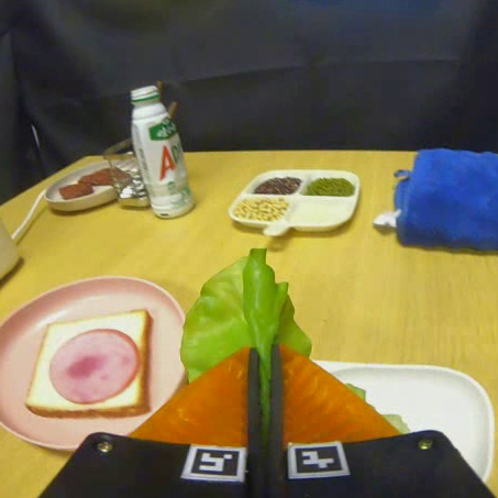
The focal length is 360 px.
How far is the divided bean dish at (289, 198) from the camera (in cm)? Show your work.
True span ≈ 16.0 cm
Edges: (232, 202), (356, 202)
Apparent span = 356 - 232 = 124 px
Depth = focal length · true span / apparent span = 360 · 16.0 / 124 = 46.5 cm
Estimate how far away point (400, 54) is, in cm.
58.4
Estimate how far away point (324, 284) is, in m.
0.319
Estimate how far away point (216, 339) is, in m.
0.146
